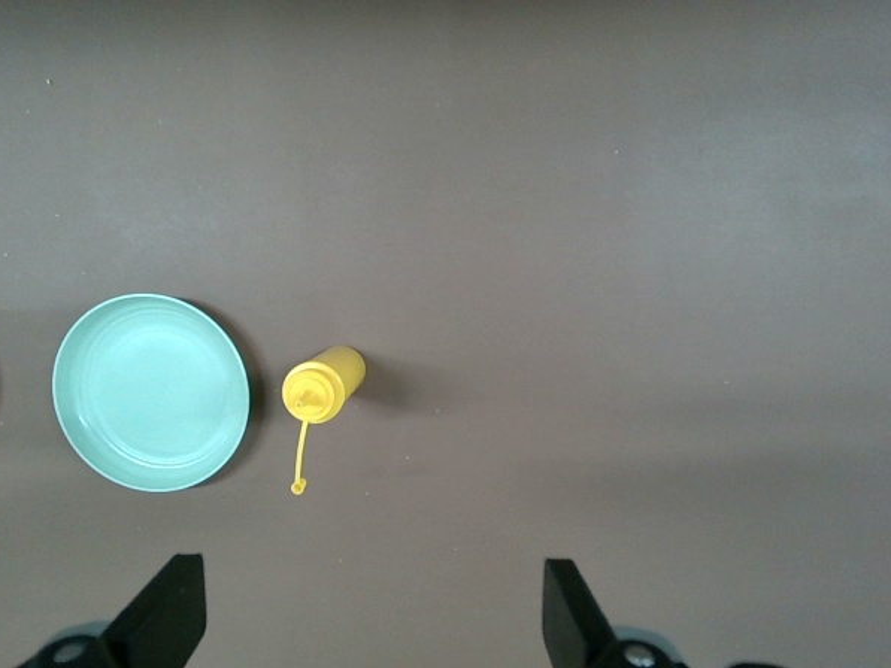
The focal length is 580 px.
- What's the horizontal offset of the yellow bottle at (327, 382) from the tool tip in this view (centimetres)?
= left by 5.3
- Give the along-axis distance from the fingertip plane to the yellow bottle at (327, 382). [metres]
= 0.268
